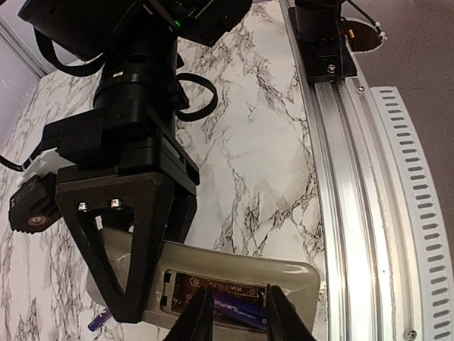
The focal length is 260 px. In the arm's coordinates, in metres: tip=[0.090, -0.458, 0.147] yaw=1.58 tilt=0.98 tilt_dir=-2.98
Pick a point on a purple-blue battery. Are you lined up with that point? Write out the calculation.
Purple-blue battery: at (238, 307)
Going straight down, the gripper lands at: (249, 298)
Gap right in the picture ≈ -0.005 m
Gap up in the picture ≈ -0.005 m
Picture right, in the arm's axes = (cos(yaw), sin(yaw)) = (cos(1.58), sin(1.58)) = (-0.009, 1.000)
Picture up, in the arm's axes = (-sin(yaw), cos(yaw)) = (-1.000, -0.009)
Move = gap right × picture right + gap up × picture up = -0.005 × (-0.009, 1.000) + (-0.005) × (-1.000, -0.009) = (0.005, -0.005) m
Goal = tip + move = (0.090, -0.458) + (0.005, -0.005) = (0.095, -0.463) m
Distance to move = √(0.005² + (-0.005)²) = 0.007 m
Lined up (within 0.02 m)? 0.007 < 0.02, so yes
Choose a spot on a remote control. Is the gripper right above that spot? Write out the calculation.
Remote control: at (292, 276)
Going straight down, the gripper lands at: (249, 298)
Gap right in the picture ≈ 0.021 m
Gap up in the picture ≈ 0.009 m
Picture right, in the arm's axes = (cos(yaw), sin(yaw)) = (cos(1.58), sin(1.58)) = (-0.009, 1.000)
Picture up, in the arm's axes = (-sin(yaw), cos(yaw)) = (-1.000, -0.009)
Move = gap right × picture right + gap up × picture up = 0.021 × (-0.009, 1.000) + 0.009 × (-1.000, -0.009) = (-0.009, 0.021) m
Goal = tip + move = (0.090, -0.458) + (-0.009, 0.021) = (0.081, -0.437) m
Distance to move = √((-0.009)² + 0.021²) = 0.023 m
Lined up (within 0.02 m)? 0.023 ≥ 0.02, so no
